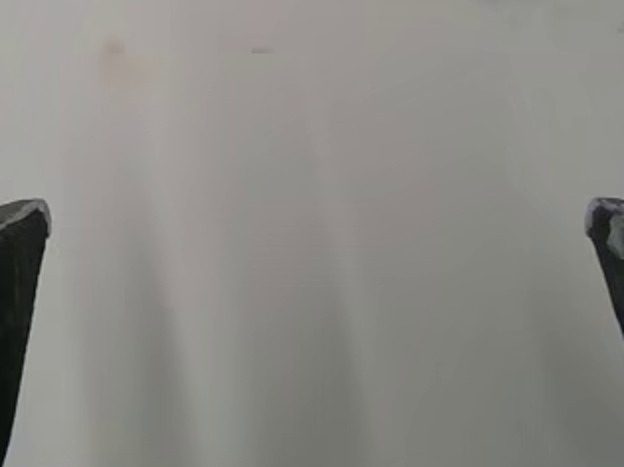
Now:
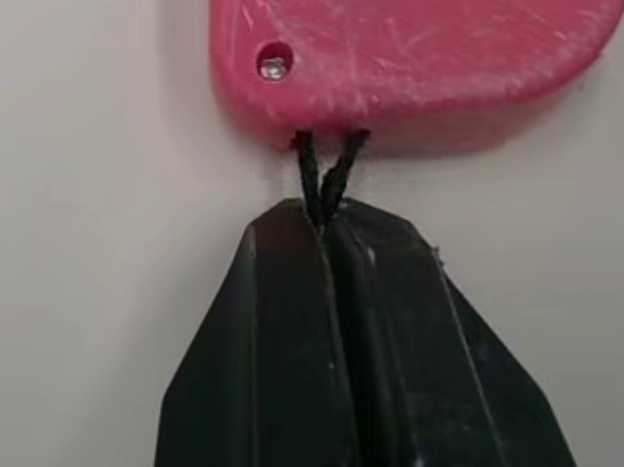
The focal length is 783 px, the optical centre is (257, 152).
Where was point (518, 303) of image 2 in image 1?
out of view
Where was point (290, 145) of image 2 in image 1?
out of view
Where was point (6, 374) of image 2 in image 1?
out of view
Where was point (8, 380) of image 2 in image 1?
out of view
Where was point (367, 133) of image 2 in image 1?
out of view
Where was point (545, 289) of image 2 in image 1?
out of view
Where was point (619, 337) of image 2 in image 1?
out of view
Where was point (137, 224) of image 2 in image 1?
out of view
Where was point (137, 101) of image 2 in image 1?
out of view
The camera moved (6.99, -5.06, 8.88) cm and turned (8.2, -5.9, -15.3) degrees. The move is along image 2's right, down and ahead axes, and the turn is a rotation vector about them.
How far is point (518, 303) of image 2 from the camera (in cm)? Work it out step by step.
Same point in image 1: out of view, so can't triangulate
Depth ~ 9.5 cm
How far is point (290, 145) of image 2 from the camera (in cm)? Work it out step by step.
Same point in image 1: out of view, so can't triangulate
Depth ~ 10.0 cm
